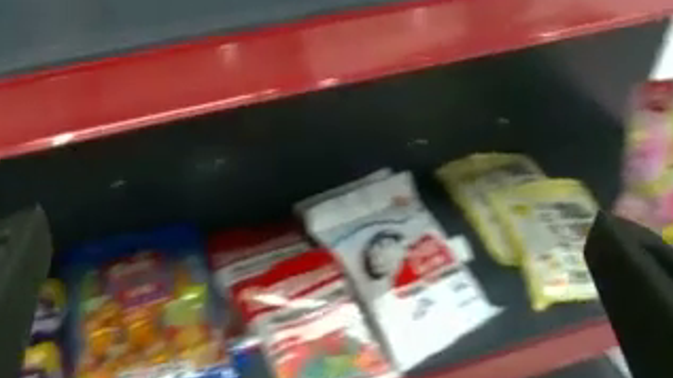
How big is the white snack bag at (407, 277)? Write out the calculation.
Actual span ≈ 19.9 cm
Opposite edges: (351, 190), (450, 343)
Apparent span = √((450 - 351)² + (343 - 190)²) = 182 px
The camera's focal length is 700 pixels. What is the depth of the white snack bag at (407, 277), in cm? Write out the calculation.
Depth = focal length × actual span / apparent span = 700 × 19.9 / 182 = 76.5 cm
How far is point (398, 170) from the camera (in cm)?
87.5
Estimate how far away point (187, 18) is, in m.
0.40
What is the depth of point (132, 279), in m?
0.75
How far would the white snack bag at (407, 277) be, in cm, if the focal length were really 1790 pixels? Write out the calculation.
Depth = focal length × actual span / apparent span = 1790 × 19.9 / 182 = 195.7 cm
